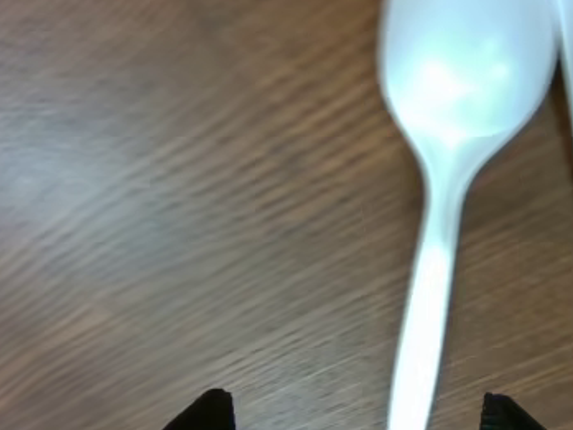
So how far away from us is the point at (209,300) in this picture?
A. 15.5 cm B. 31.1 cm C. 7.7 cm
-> A
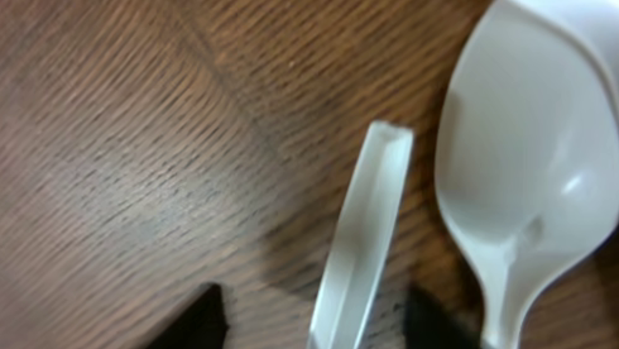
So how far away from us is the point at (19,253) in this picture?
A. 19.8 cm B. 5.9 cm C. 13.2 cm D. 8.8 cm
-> C
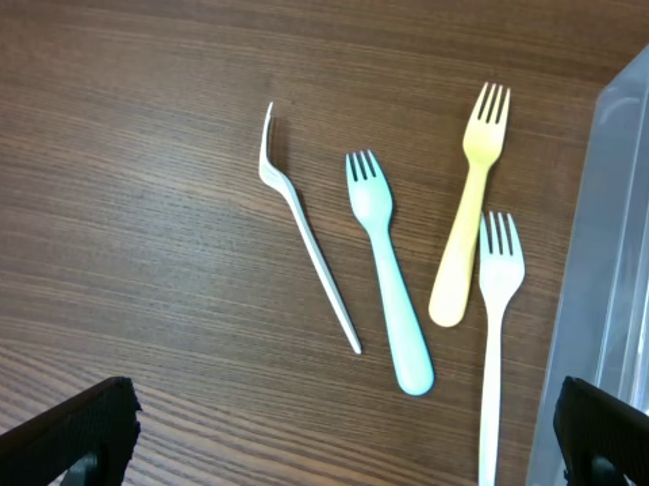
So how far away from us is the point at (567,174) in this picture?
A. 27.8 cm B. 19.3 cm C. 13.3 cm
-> A
